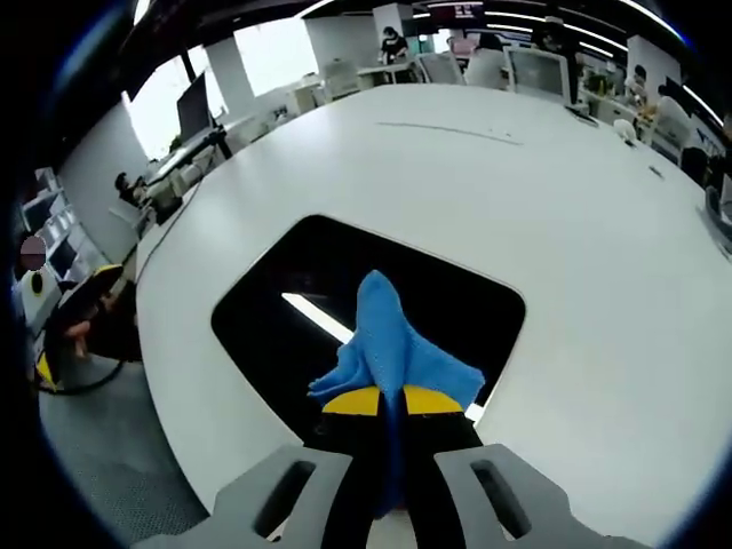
How far from the camera would you say the point at x=553, y=276 is (centimeters)? Roughly is fine.
Answer:
15
Looking at this photo, what's the depth of the blue cleaning cloth (centimeters)? Roughly is fine. It may not be in the frame, in which case answer 'can't see it'.
Answer:
11
